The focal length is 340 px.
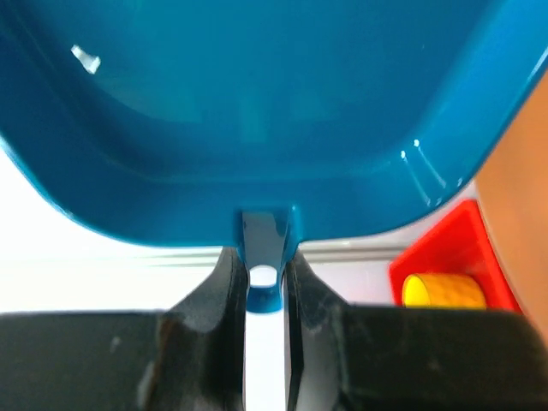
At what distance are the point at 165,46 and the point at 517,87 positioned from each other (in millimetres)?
86

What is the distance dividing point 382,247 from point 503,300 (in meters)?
0.35

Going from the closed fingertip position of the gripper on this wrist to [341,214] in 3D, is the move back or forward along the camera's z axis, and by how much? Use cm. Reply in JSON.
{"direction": "back", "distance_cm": 3.9}

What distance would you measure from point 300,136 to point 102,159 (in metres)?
0.06

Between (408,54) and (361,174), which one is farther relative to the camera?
(361,174)

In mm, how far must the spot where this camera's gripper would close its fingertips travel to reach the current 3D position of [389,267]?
548

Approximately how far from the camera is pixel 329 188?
0.12 m

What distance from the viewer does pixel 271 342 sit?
61.9 centimetres

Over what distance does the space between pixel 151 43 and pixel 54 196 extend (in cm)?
4.7

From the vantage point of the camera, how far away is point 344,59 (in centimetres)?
9.2

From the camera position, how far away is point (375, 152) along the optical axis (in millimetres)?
114

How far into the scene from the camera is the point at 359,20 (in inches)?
3.34

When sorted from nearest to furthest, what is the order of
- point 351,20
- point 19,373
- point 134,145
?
point 19,373
point 351,20
point 134,145

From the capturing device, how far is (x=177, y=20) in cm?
8.3

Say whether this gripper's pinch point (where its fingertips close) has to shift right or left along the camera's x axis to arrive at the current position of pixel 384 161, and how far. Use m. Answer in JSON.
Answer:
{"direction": "right", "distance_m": 0.041}

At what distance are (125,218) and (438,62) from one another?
0.10m

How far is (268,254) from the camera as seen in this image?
0.404 ft

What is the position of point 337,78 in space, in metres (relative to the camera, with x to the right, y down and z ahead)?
(0.018, -0.037, 0.096)

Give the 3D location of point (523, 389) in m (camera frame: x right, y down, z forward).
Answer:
(0.022, 0.016, 0.030)

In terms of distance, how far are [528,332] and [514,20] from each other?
3.03 inches

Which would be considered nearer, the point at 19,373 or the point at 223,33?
the point at 19,373

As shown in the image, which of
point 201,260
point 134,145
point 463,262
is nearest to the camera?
point 134,145

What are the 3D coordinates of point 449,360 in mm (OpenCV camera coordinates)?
(16, 14, 31)

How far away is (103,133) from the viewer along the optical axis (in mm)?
101

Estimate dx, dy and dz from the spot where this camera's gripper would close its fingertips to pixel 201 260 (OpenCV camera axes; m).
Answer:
(-0.145, 0.090, 0.530)

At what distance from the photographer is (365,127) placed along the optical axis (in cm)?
10.8

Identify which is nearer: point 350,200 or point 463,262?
point 350,200
